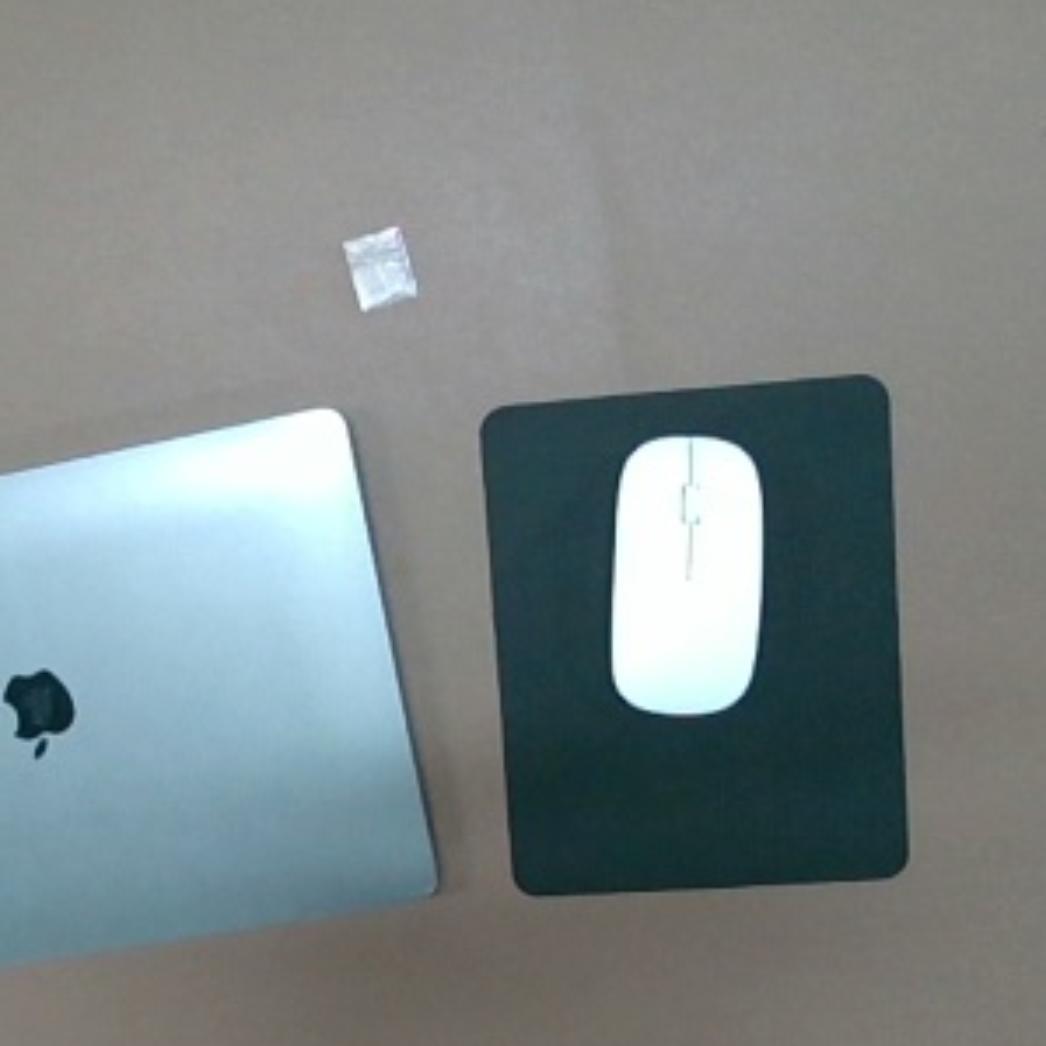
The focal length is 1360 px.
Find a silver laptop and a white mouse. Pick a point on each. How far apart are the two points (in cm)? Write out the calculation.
Silver laptop: at (61, 708), depth: about 57.9 cm
White mouse: at (690, 505), depth: about 55.2 cm
Offset in the image plane: about 27.5 cm
Depth offset = 57.9 - 55.2 = 2.7 cm
Distance = sqrt(offset in the image plane^2 + depth offset^2) = sqrt(27.5^2 + 2.7^2) = 27.6 cm
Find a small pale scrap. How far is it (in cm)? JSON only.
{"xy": [379, 260], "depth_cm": 55.7}
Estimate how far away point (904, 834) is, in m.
0.557
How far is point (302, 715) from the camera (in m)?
0.568
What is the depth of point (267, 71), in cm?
55.4
